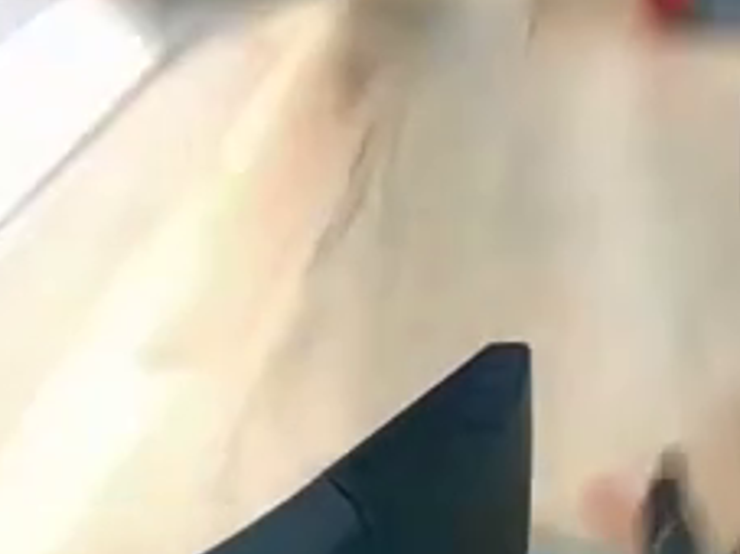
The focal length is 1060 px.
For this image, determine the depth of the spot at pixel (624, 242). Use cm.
Approx. 29.0 cm

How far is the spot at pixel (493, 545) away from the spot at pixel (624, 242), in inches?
Approx. 8.6 in

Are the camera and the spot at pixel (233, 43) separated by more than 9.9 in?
Yes

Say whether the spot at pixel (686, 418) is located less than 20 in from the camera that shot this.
Yes

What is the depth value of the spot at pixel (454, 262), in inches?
Approx. 11.3 in

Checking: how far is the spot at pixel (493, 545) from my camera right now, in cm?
Approx. 8.2 cm

